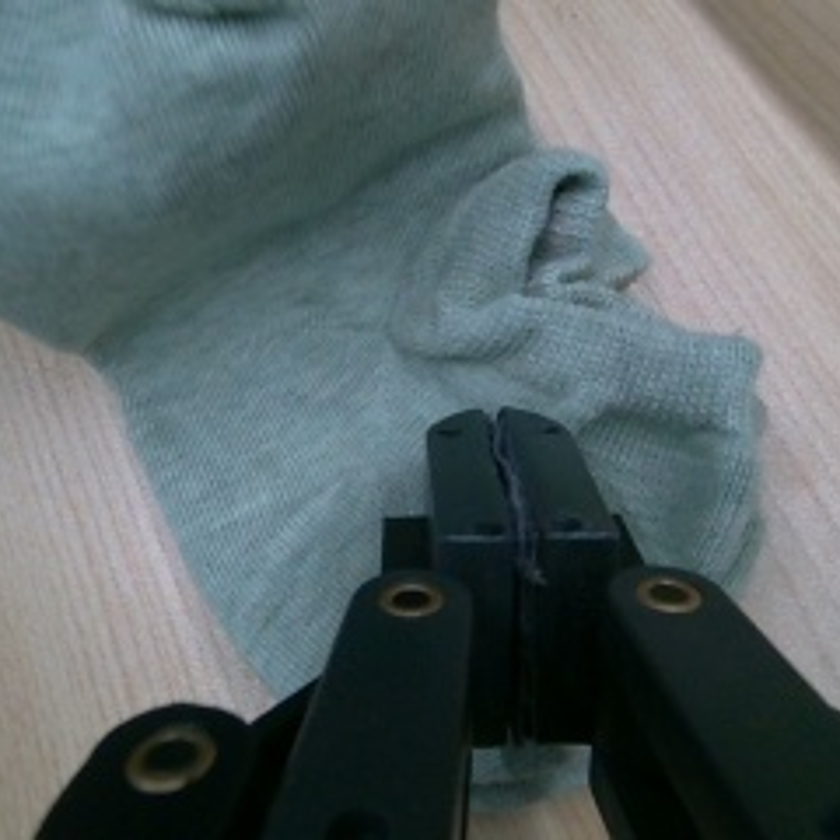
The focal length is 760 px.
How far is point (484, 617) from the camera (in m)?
0.068
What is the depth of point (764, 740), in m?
0.048
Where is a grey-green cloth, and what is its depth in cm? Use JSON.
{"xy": [414, 260], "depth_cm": 11.1}
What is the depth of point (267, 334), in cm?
11.1
